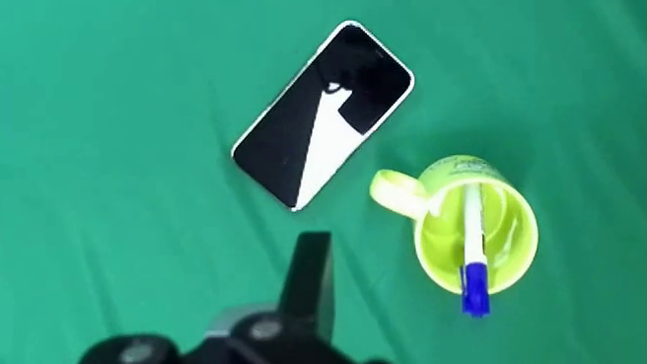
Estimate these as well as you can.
the marker seen at (474, 236) depth value = 20.4 inches
the point at (127, 47) distance from viewpoint = 22.8 inches
d(the point at (127, 47), the marker seen at (474, 236)) = 12.0 inches
the point at (42, 336) camera depth = 25.0 inches
the point at (643, 253) distance to camera = 23.1 inches
estimated 3D distance, the point at (643, 253) to the point at (26, 195) = 20.1 inches
sensor-to-point at (153, 103) distance = 23.1 inches
